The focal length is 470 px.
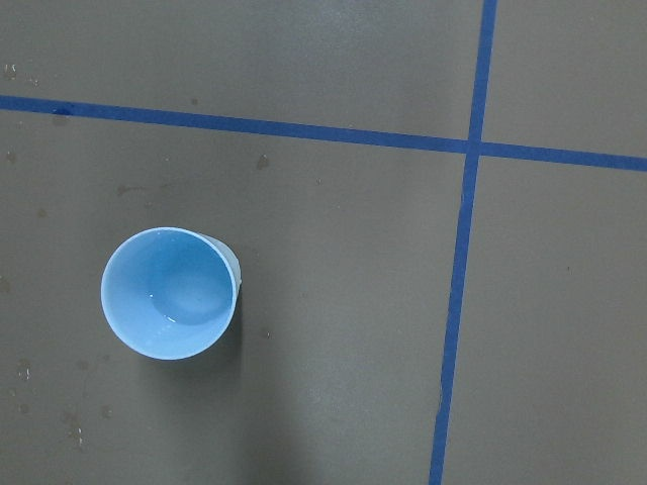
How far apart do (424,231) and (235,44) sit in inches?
7.62

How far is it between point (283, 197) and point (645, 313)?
0.289 meters

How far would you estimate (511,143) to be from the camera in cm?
34.5

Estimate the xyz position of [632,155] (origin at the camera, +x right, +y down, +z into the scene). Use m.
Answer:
(0.230, -0.064, 0.347)

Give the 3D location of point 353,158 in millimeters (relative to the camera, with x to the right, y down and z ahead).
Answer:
(22, -61, 343)

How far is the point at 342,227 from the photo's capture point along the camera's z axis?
1.135ft

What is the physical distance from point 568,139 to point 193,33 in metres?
0.285

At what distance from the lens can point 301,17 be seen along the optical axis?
1.099ft

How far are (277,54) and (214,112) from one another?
0.203 ft

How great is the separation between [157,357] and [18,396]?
167 millimetres

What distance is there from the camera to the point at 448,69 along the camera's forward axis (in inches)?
13.37

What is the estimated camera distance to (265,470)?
35.7 centimetres

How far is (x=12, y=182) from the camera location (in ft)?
1.113

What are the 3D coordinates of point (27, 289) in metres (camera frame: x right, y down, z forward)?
(-0.219, 0.036, 0.345)

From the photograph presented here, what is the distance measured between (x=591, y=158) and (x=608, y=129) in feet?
0.078

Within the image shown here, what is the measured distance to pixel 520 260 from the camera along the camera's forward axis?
1.149 ft

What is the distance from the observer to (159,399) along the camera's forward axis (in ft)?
1.155

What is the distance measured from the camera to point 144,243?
0.917 feet
